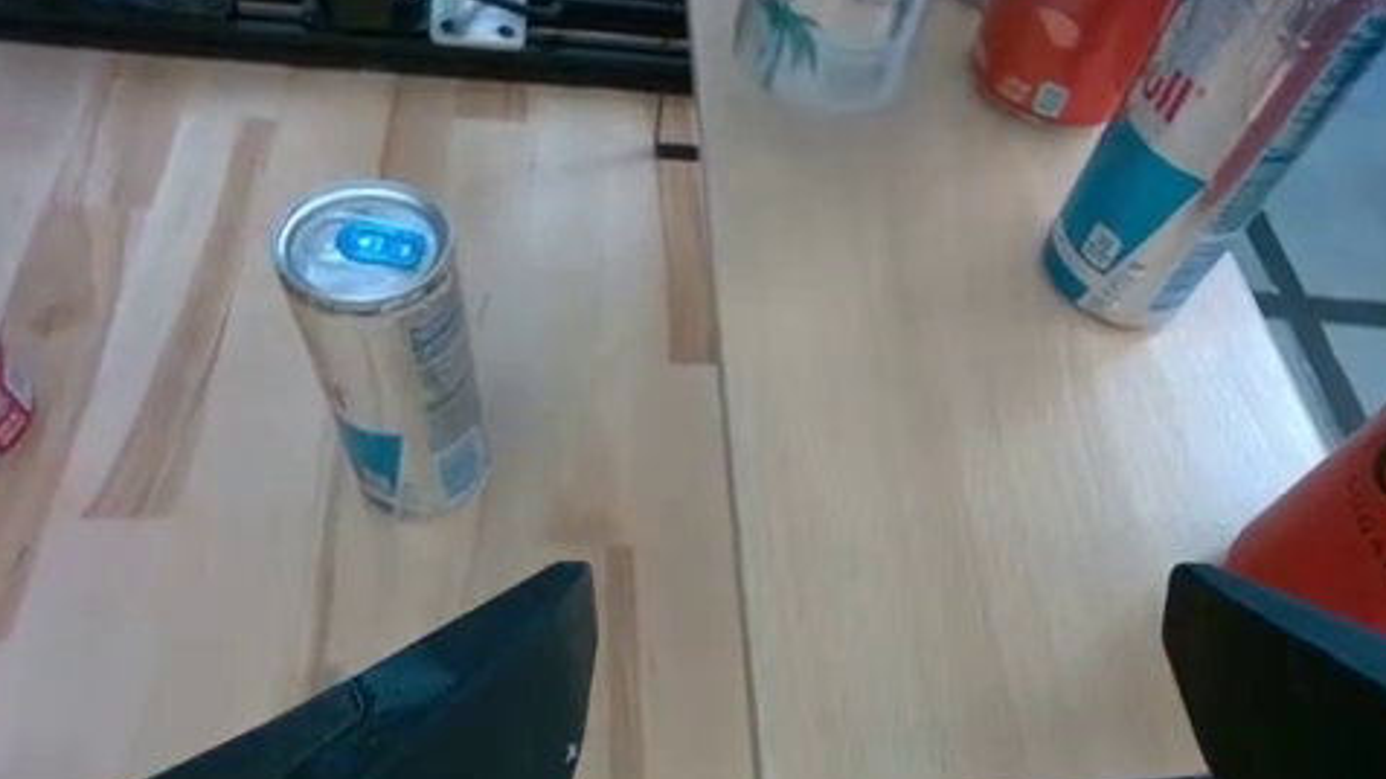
Operator: I'm about to grab the slim can at pixel (361, 239). How wide is it? Roughly is fine. Write numbers in words.
Robot: five centimetres
Operator: Checking: how far is the slim can at pixel (361, 239) from my camera right now? Roughly is fine. Write numbers in words.
Robot: twenty-nine centimetres
